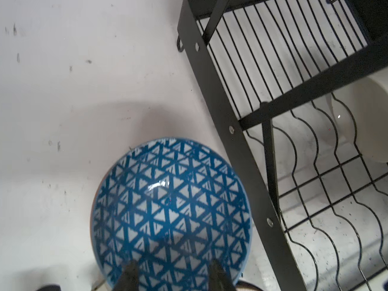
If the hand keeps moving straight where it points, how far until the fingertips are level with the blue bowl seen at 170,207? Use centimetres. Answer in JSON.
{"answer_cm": 7.5}
